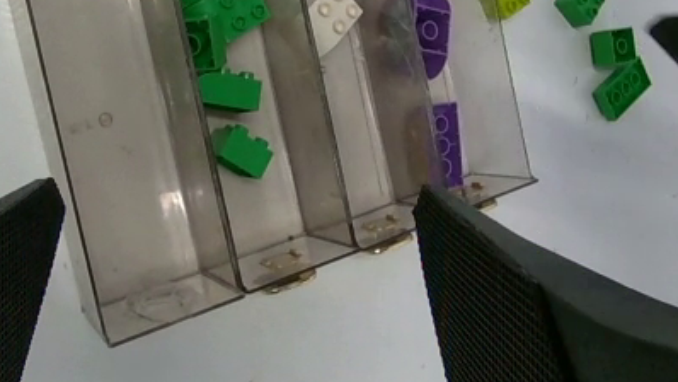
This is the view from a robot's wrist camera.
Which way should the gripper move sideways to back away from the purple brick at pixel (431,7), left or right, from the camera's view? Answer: left
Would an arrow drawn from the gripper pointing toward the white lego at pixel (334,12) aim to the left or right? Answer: right
